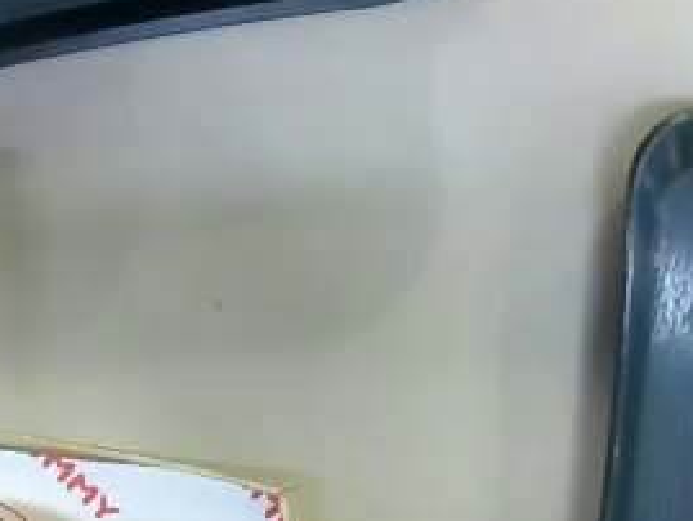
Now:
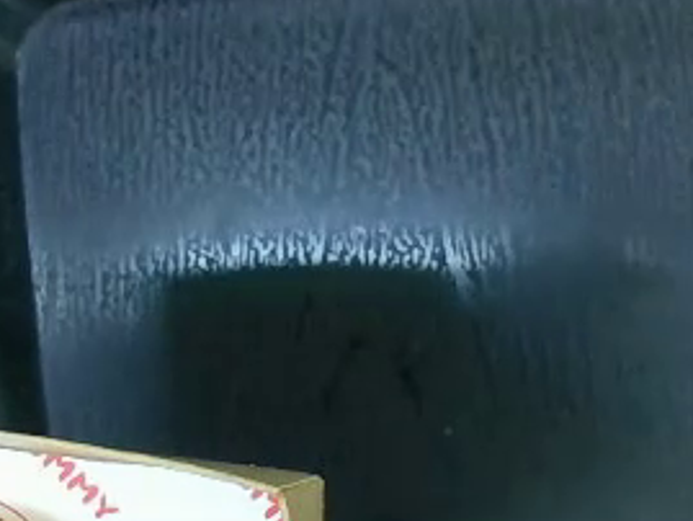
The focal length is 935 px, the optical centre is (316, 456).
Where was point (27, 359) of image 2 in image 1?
[634, 458]
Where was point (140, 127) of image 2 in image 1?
out of view
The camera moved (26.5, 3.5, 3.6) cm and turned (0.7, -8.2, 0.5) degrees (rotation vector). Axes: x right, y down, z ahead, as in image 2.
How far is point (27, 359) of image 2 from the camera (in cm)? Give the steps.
In image 1: (634, 458)
Lens distortion: too large to triangulate
Estimated depth ≈ 29.1 cm
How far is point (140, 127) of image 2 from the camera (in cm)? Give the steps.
In image 1: out of view, so can't triangulate
Estimated depth ≈ 26.5 cm
